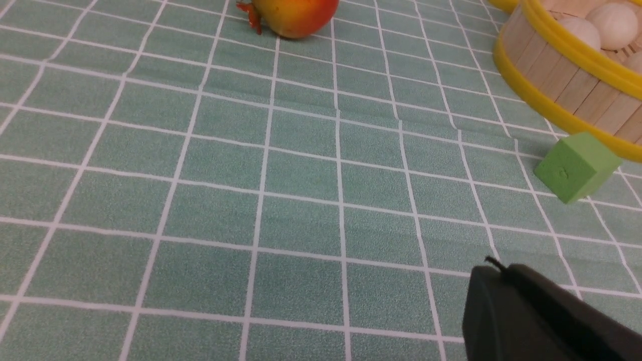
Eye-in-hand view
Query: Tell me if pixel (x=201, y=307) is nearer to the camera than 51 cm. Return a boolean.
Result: true
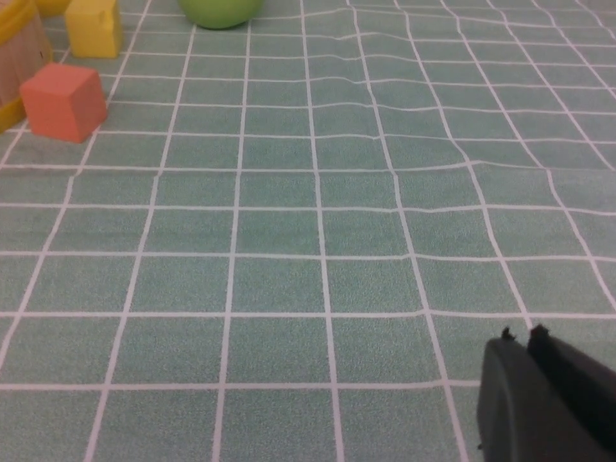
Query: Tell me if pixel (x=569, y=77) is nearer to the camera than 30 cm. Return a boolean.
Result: false
